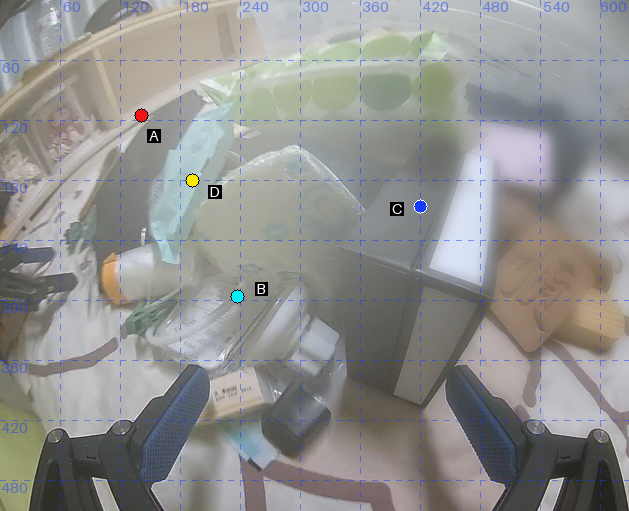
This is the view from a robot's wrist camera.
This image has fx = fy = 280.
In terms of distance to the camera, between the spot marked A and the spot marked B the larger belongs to the spot marked A.
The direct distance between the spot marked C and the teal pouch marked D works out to 12.4 centimeters.
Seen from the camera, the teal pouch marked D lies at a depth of 14.8 centimeters.
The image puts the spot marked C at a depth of 9.5 centimeters.
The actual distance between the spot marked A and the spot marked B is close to 69.9 centimeters.
